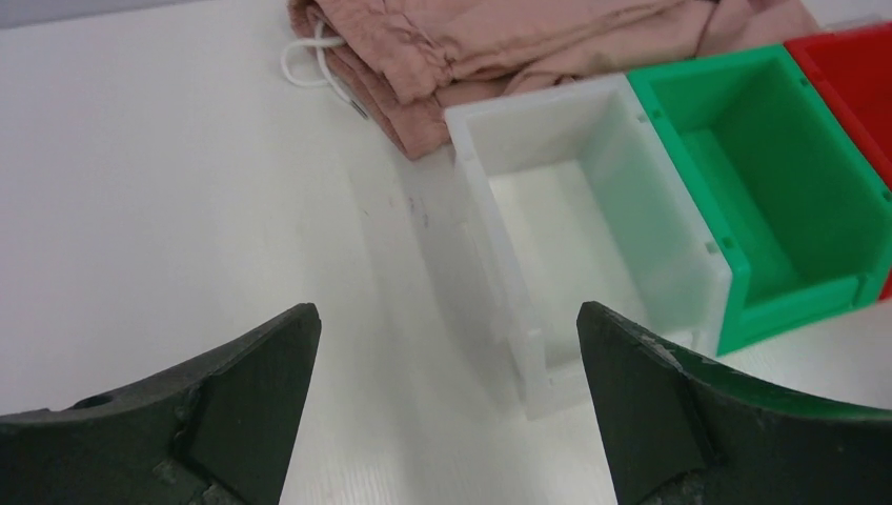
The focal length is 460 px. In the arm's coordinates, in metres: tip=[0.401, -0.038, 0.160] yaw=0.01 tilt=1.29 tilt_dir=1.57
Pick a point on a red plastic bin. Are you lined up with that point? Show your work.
Red plastic bin: at (844, 58)
Spot straight below the gripper: (443, 377)
Error right in the picture ≈ 0.296 m
Error up in the picture ≈ 0.222 m
Picture right, in the arm's axes = (cos(yaw), sin(yaw)) = (cos(0.01), sin(0.01)) = (1.000, 0.010)
Picture up, in the arm's axes = (-sin(yaw), cos(yaw)) = (-0.010, 1.000)
Move = error right * picture right + error up * picture up = 0.296 * (1.000, 0.010) + 0.222 * (-0.010, 1.000) = (0.294, 0.225) m
Target = tip + move = (0.401, -0.038) + (0.294, 0.225) = (0.695, 0.187) m
Distance to move = sqrt(0.294^2 + 0.225^2) = 0.370 m
Lined up (within 0.02 m)? 0.370 >= 0.02, so no
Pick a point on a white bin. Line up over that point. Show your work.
White bin: at (589, 231)
Spot straight below the gripper: (443, 377)
Error right in the picture ≈ 0.106 m
Error up in the picture ≈ 0.103 m
Picture right, in the arm's axes = (cos(yaw), sin(yaw)) = (cos(0.01), sin(0.01)) = (1.000, 0.010)
Picture up, in the arm's axes = (-sin(yaw), cos(yaw)) = (-0.010, 1.000)
Move = error right * picture right + error up * picture up = 0.106 * (1.000, 0.010) + 0.103 * (-0.010, 1.000) = (0.105, 0.104) m
Target = tip + move = (0.401, -0.038) + (0.105, 0.104) = (0.506, 0.066) m
Distance to move = sqrt(0.105^2 + 0.104^2) = 0.148 m
Lined up before moving (within 0.02 m)? 0.148 >= 0.02, so no
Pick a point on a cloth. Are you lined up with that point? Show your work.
Cloth: at (434, 55)
Spot straight below the gripper: (443, 377)
Error right in the picture ≈ -0.006 m
Error up in the picture ≈ 0.196 m
Picture right, in the arm's axes = (cos(yaw), sin(yaw)) = (cos(0.01), sin(0.01)) = (1.000, 0.010)
Picture up, in the arm's axes = (-sin(yaw), cos(yaw)) = (-0.010, 1.000)
Move = error right * picture right + error up * picture up = -0.006 * (1.000, 0.010) + 0.196 * (-0.010, 1.000) = (-0.008, 0.196) m
Target = tip + move = (0.401, -0.038) + (-0.008, 0.196) = (0.393, 0.158) m
Distance to move = sqrt((-0.008)^2 + 0.196^2) = 0.196 m
Lined up (within 0.02 m)? 0.196 >= 0.02, so no
